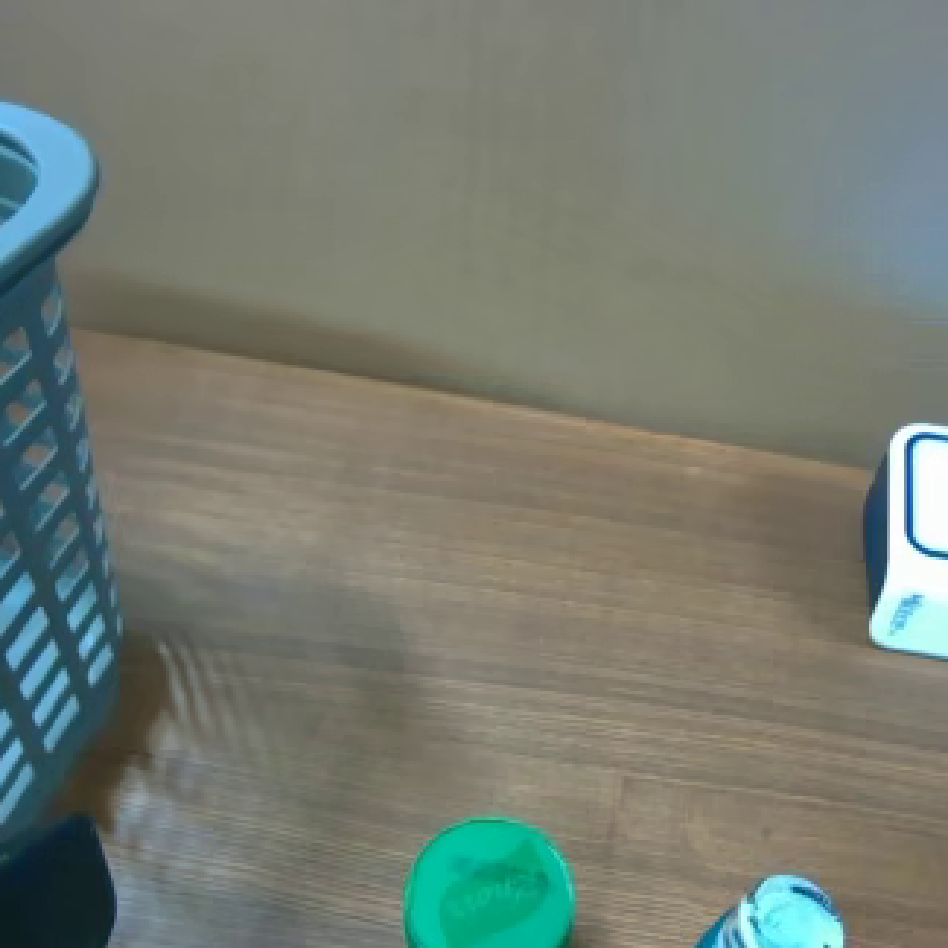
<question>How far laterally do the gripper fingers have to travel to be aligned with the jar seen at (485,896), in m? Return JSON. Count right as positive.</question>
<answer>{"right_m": -0.040}</answer>
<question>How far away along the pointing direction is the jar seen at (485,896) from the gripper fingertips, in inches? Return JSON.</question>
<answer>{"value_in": 7.6}</answer>
